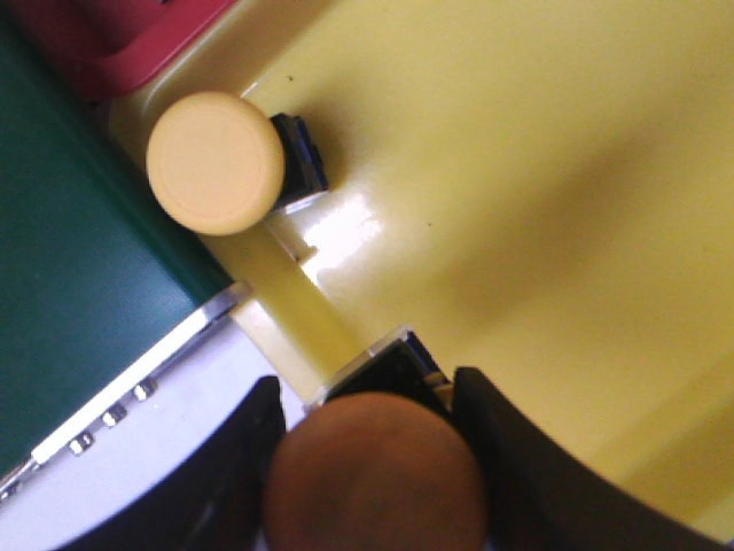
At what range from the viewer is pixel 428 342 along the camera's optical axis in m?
0.232

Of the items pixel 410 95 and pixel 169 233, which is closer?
pixel 169 233

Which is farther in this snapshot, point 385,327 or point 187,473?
point 385,327

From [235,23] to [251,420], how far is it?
157 mm

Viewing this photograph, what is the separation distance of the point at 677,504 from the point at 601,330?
0.068m

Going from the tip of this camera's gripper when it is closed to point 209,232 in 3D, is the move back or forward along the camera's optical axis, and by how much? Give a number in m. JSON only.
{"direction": "forward", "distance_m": 0.042}

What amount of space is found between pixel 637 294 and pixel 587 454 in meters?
0.067

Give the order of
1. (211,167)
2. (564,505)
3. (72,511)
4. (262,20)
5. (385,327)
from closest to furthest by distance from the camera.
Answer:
(564,505)
(211,167)
(262,20)
(385,327)
(72,511)

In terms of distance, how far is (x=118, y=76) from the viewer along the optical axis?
0.202 metres

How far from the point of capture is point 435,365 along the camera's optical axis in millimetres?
121

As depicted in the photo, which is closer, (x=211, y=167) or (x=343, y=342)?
(x=211, y=167)

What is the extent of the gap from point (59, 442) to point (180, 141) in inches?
3.93

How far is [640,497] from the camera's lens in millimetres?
219

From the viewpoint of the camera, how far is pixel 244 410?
9.6cm

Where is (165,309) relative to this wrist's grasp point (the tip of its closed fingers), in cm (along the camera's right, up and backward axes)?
(-6.2, 1.8, -5.2)

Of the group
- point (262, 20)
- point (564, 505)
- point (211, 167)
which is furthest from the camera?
point (262, 20)

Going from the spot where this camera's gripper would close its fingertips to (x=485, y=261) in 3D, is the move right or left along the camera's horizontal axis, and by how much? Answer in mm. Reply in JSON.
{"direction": "right", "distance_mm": 46}

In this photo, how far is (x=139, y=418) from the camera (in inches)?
9.79

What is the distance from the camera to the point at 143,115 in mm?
206

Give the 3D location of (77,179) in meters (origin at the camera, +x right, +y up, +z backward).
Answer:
(-0.085, 0.024, -0.169)

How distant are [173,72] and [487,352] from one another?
16.0 centimetres

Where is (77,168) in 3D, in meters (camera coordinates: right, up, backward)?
(-0.085, 0.028, -0.169)

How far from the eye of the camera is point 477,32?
21.9cm

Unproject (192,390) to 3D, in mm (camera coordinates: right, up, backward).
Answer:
(-74, -56, -245)

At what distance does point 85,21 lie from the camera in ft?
0.752

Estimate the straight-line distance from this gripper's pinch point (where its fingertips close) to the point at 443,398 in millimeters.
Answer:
14

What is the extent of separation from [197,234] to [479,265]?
0.111m
